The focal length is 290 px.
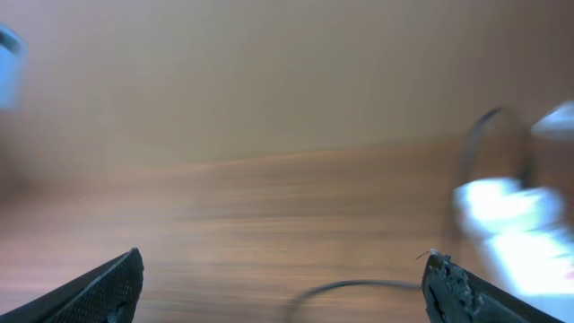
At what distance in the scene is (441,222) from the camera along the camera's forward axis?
14.42 inches

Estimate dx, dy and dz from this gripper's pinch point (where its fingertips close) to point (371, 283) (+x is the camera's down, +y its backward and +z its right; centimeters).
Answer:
(9.6, -21.2, 9.3)

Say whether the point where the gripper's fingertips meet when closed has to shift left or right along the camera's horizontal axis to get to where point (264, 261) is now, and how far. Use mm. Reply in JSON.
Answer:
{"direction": "left", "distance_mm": 25}

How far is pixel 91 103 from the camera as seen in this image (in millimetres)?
705

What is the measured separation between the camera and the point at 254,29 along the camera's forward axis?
1.831 feet

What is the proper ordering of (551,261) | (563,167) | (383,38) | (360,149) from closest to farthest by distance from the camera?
(551,261)
(563,167)
(383,38)
(360,149)

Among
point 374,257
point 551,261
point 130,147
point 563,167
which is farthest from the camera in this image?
point 130,147

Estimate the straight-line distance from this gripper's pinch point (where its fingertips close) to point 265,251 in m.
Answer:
0.304

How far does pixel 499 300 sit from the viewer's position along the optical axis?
0.065 metres

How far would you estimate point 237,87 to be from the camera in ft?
2.029

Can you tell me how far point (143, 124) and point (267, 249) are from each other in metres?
0.496

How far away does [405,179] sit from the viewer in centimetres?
46.8

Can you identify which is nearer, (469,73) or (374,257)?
(374,257)

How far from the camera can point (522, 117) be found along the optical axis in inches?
21.39

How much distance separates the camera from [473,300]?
0.070m

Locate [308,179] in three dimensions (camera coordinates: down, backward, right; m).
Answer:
(0.035, -0.535, 0.044)

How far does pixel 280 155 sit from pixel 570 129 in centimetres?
53.2

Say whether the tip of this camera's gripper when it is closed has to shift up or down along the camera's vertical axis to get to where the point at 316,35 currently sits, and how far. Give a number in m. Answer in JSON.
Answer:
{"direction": "up", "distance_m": 0.269}

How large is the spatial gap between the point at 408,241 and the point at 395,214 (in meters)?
0.054

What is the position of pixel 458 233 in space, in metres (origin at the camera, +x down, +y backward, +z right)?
(0.087, -0.343, 0.208)

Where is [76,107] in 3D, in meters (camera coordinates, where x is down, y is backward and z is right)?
(-0.134, -0.719, -0.518)

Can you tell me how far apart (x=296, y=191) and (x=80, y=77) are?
0.585 metres

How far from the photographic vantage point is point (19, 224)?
619mm

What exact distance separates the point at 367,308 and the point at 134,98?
2.140ft

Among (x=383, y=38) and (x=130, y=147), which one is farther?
(x=130, y=147)

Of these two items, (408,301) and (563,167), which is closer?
(408,301)

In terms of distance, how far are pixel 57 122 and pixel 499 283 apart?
952 mm
